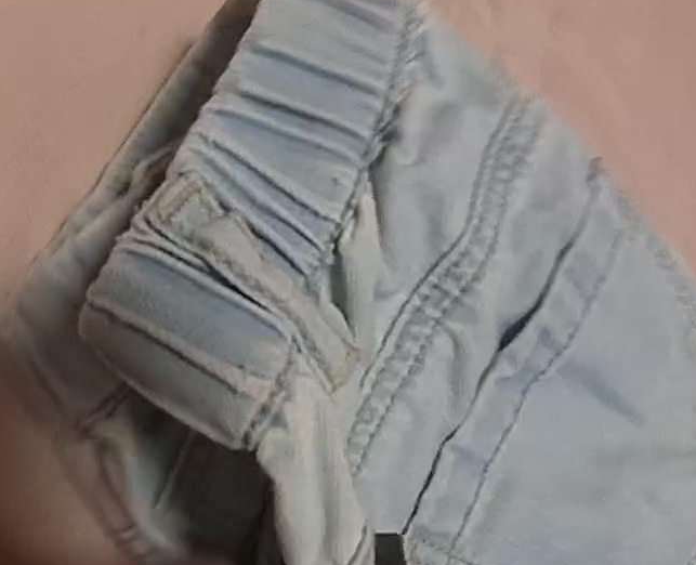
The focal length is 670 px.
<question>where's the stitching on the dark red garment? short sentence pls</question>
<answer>The garment is light blue rather than dark red, with stitching along its seams and waistband.</answer>
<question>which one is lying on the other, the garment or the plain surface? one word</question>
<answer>Garment</answer>
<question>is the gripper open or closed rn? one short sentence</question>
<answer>Can't tell, the gripper's jaws aren't clearly visible in this view.</answer>
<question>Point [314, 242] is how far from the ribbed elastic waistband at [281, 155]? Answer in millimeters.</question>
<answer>Around 19 millimetres, point to point.</answer>
